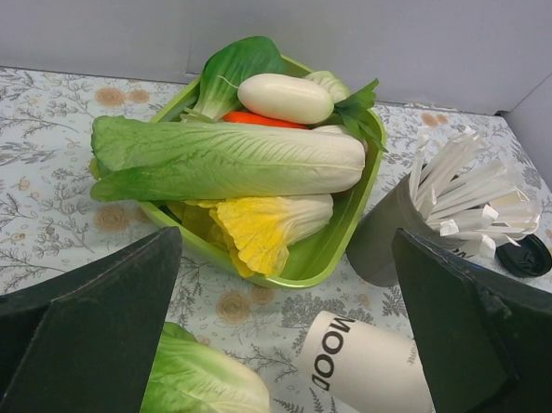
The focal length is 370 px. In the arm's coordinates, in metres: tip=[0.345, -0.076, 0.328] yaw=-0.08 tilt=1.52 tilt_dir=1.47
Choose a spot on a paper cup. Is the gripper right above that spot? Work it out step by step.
Paper cup: at (369, 366)
Going straight down, the gripper lands at: (201, 358)
Error right in the image: about 0.126 m
Error up in the image: about -0.011 m
Image right, in the arm's axes = (cos(yaw), sin(yaw)) = (cos(-0.08), sin(-0.08)) = (0.997, -0.080)
Image up, in the arm's axes = (-sin(yaw), cos(yaw)) = (0.080, 0.997)
Move = error right * image right + error up * image up = 0.126 * (0.997, -0.080) + (-0.011) * (0.080, 0.997) = (0.125, -0.021) m
Goal = tip + move = (0.345, -0.076) + (0.125, -0.021) = (0.470, -0.097) m
Distance to move = sqrt(0.125^2 + (-0.021)^2) = 0.127 m
Lined up (within 0.02 m)? 0.127 >= 0.02, so no
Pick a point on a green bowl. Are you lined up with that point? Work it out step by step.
Green bowl: at (315, 257)
Going straight down, the gripper lands at: (201, 358)
Error right in the image: about 0.136 m
Error up in the image: about 0.147 m
Image right, in the arm's axes = (cos(yaw), sin(yaw)) = (cos(-0.08), sin(-0.08)) = (0.997, -0.080)
Image up, in the arm's axes = (-sin(yaw), cos(yaw)) = (0.080, 0.997)
Move = error right * image right + error up * image up = 0.136 * (0.997, -0.080) + 0.147 * (0.080, 0.997) = (0.147, 0.136) m
Goal = tip + move = (0.345, -0.076) + (0.147, 0.136) = (0.492, 0.060) m
Distance to move = sqrt(0.147^2 + 0.136^2) = 0.200 m
Lined up (within 0.02 m)? 0.200 >= 0.02, so no
